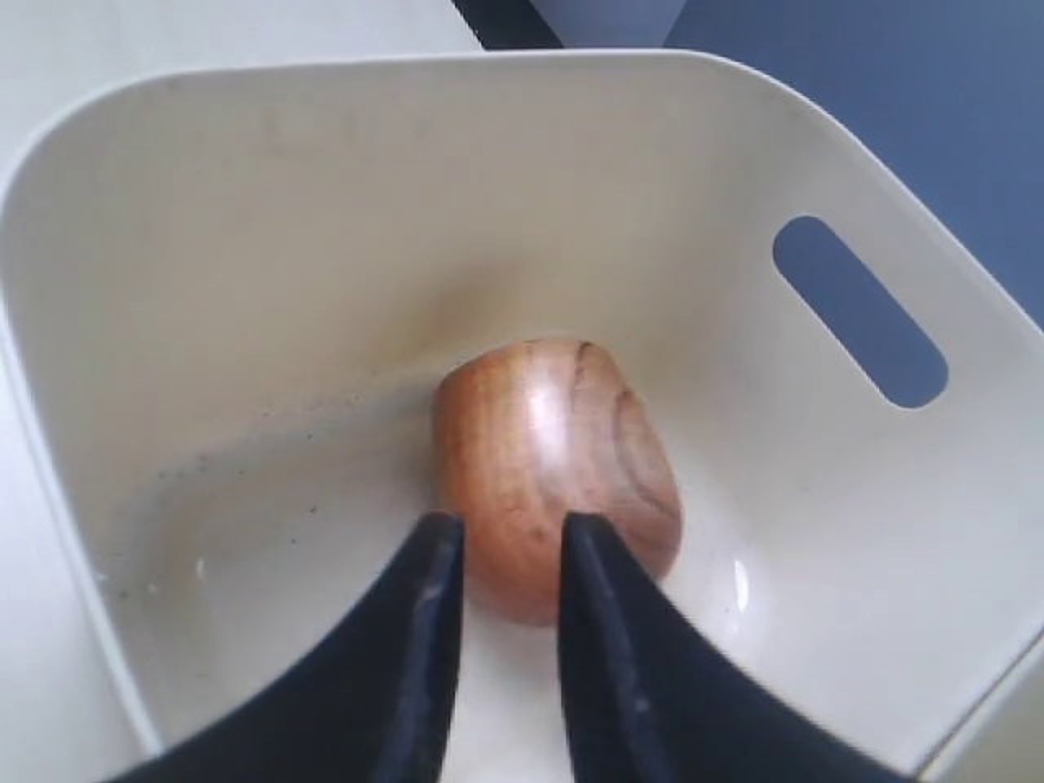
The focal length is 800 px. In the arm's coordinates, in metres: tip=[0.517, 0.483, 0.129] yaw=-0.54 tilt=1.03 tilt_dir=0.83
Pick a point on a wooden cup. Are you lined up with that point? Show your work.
Wooden cup: pixel (555, 475)
Spot straight below the gripper: (341, 766)
Error right in the picture ≈ 0.049 m
Error up in the picture ≈ 0.078 m
Picture right, in the arm's axes = (cos(yaw), sin(yaw)) = (cos(-0.54), sin(-0.54)) = (0.858, -0.514)
Picture up, in the arm's axes = (-sin(yaw), cos(yaw)) = (0.514, 0.858)
Move = error right × picture right + error up × picture up = 0.049 × (0.858, -0.514) + 0.078 × (0.514, 0.858) = (0.082, 0.042) m
Target = tip + move = (0.517, 0.483) + (0.082, 0.042) = (0.599, 0.525) m
Length of the move = √(0.082² + 0.042²) = 0.092 m
Lined up (within 0.02 m)? 0.092 ≥ 0.02, so no
